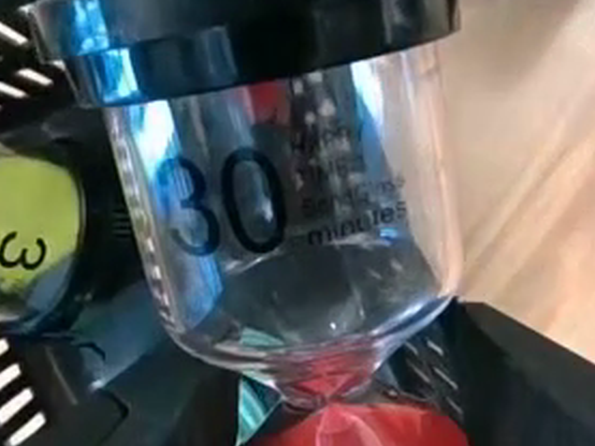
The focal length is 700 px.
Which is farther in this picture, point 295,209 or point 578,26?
point 578,26

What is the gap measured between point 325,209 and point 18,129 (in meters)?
0.107

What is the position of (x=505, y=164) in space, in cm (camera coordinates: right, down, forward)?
(4.7, -1.3, 16.0)

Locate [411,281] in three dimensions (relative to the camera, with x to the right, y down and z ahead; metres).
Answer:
(0.013, 0.007, 0.078)

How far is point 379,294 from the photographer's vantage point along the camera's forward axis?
0.253ft

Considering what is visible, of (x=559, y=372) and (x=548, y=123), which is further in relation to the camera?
(x=548, y=123)

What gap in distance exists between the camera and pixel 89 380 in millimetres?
164

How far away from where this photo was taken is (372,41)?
0.069 metres

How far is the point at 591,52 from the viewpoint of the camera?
0.510ft

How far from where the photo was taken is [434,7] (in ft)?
0.240

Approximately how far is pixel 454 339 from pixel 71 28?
0.217 feet

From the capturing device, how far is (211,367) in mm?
81

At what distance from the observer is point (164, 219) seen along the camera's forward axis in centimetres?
7.7

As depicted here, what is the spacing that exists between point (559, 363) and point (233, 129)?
0.048 meters

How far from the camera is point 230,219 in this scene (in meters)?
0.074

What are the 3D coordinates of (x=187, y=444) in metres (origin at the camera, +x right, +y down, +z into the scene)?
(-0.011, 0.022, 0.069)

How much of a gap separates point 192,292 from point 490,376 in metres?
0.039

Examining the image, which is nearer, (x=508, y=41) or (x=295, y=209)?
(x=295, y=209)

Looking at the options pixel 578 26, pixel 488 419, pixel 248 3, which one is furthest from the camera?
pixel 578 26

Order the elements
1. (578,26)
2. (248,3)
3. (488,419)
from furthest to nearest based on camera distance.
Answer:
(578,26), (488,419), (248,3)

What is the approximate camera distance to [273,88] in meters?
0.069

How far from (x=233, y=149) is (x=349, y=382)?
0.031m
